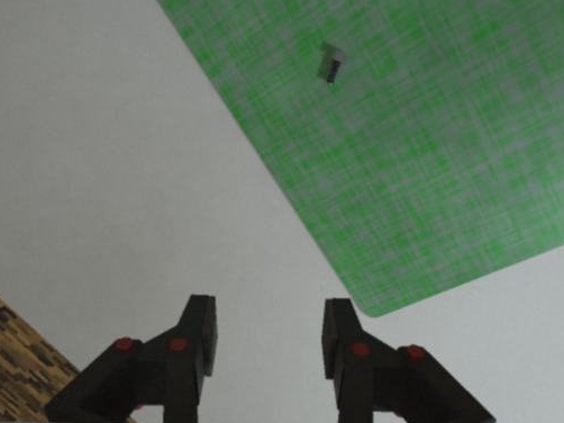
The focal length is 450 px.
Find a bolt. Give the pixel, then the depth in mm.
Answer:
[337, 62], 323 mm

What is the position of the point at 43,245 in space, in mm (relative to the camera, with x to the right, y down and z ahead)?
(-238, 34, 438)

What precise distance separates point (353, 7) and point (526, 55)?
122 millimetres

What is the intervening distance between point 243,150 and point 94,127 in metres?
0.130

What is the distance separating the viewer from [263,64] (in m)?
0.336

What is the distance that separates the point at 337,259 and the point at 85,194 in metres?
0.237

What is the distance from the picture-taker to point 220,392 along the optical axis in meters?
0.489

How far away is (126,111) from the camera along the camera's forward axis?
36.8cm

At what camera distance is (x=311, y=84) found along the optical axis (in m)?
0.338

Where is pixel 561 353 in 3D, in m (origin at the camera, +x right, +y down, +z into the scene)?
(0.248, 0.127, 0.410)

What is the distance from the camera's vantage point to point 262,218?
393 mm

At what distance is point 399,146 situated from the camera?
1.145 feet

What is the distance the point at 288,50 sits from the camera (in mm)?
330

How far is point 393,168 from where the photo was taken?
1.170 feet
